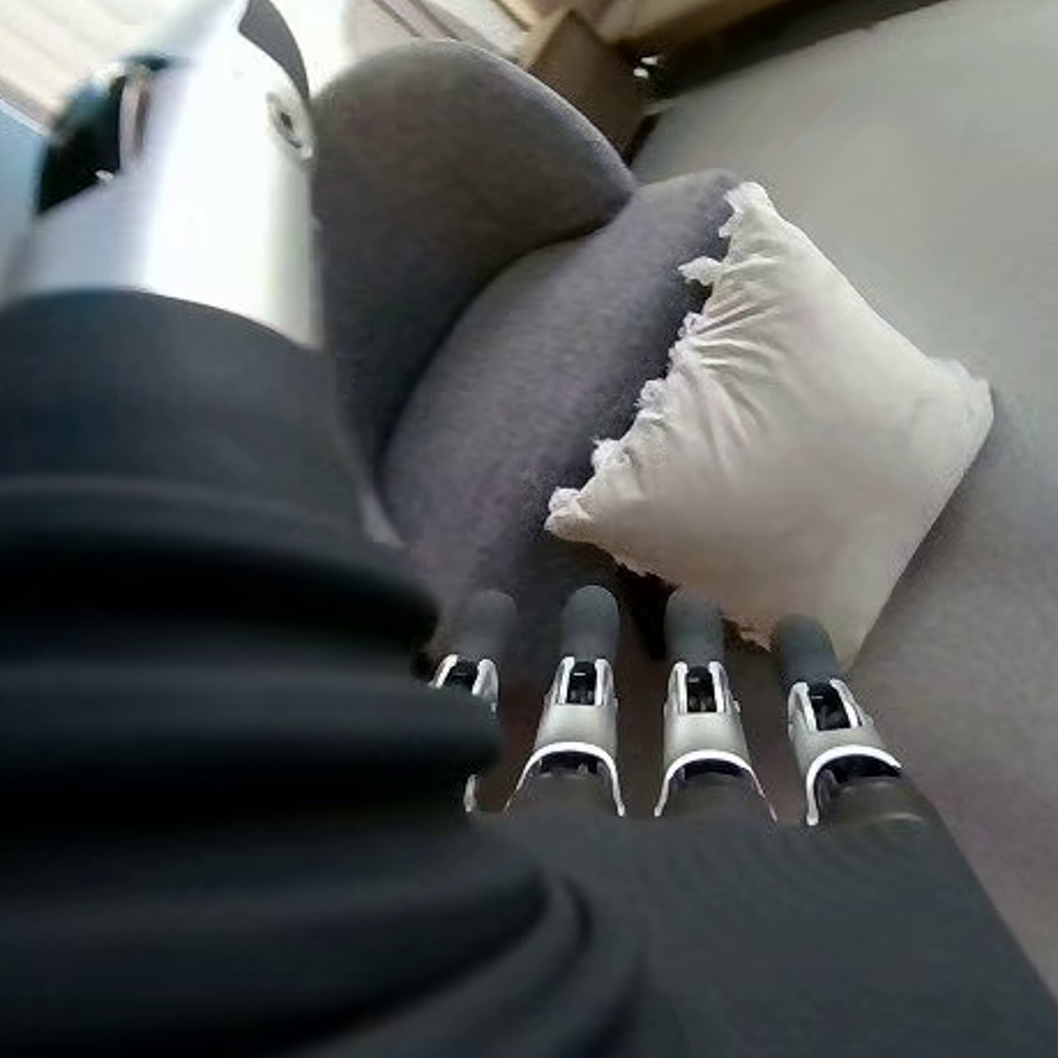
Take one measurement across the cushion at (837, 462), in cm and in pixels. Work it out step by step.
Physical span ≈ 35.5 cm
Endpoints: (667, 366), (936, 518)
Span in the image = √((936 - 667)² + (518 - 366)²) = 309 px
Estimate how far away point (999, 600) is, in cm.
79.5
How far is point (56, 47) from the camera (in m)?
1.70
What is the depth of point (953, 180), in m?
1.20
